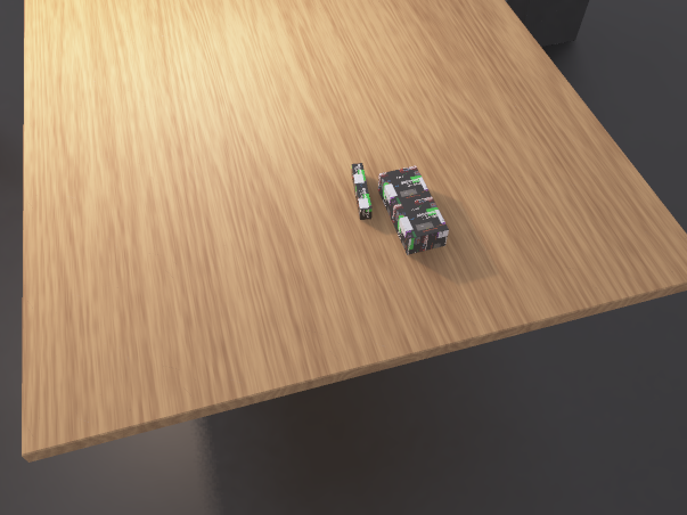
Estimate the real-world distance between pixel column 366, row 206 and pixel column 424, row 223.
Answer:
around 11 cm
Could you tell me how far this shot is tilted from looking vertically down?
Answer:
around 37°
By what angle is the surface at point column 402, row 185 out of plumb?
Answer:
around 90°
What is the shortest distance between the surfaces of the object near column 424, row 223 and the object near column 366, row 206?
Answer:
around 2 cm
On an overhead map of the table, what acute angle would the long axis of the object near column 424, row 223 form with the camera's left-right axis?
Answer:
around 73°
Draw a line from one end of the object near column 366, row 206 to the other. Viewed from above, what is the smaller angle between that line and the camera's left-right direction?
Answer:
around 82°
